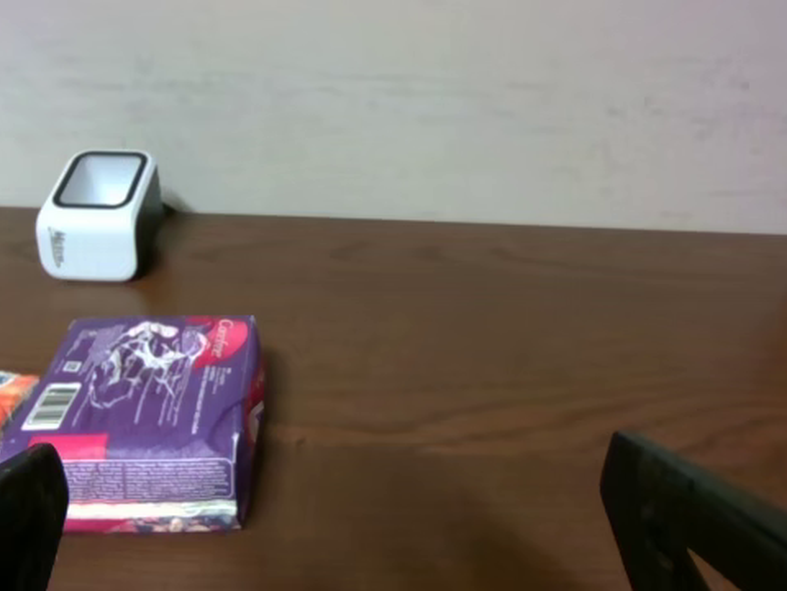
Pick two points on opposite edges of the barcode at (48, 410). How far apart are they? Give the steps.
Real span ≈ 2.7 cm
Opposite edges: (38, 429), (65, 384)
Apparent span = √((65 − 38)² + (429 − 384)²) = 52 px
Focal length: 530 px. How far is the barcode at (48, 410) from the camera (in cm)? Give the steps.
Distance = focal length × real span / apparent span = 530 × 2.7 / 52 = 27.5 cm
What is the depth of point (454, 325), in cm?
42.9
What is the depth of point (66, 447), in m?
0.24
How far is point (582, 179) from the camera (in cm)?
57.4
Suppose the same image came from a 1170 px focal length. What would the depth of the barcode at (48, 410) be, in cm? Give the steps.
Distance = focal length × real span / apparent span = 1170 × 2.7 / 52 = 60.8 cm
